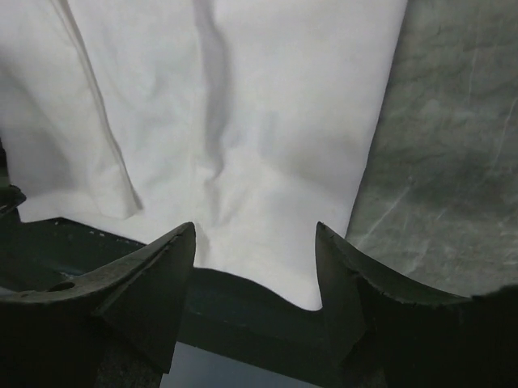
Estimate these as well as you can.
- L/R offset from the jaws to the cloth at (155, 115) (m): left by 0.067
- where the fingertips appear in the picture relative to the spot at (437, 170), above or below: below
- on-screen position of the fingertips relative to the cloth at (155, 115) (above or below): below
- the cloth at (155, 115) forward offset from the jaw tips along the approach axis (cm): 8.8
